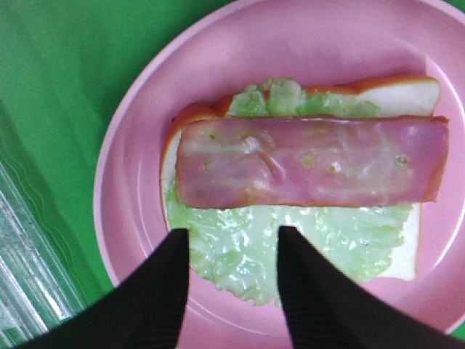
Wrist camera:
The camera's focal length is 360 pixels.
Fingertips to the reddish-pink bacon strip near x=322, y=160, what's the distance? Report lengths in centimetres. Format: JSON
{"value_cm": 6.4}

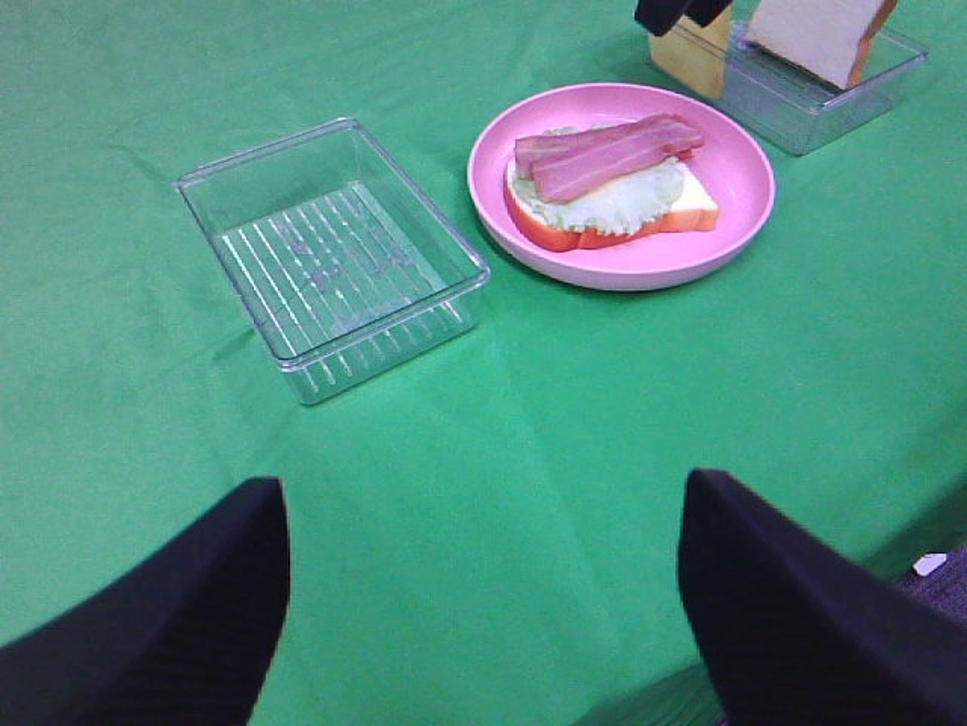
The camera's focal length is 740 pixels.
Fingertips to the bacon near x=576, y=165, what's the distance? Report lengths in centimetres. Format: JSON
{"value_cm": 43.1}

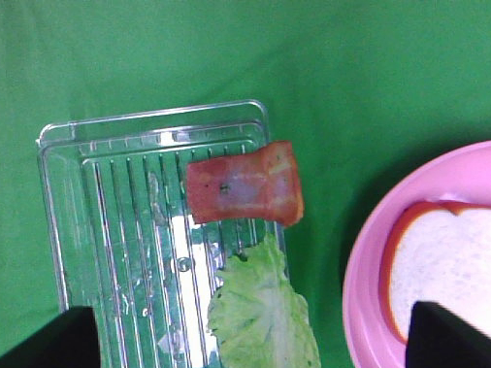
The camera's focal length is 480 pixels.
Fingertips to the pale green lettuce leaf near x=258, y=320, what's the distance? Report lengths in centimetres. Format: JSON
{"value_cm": 19.7}

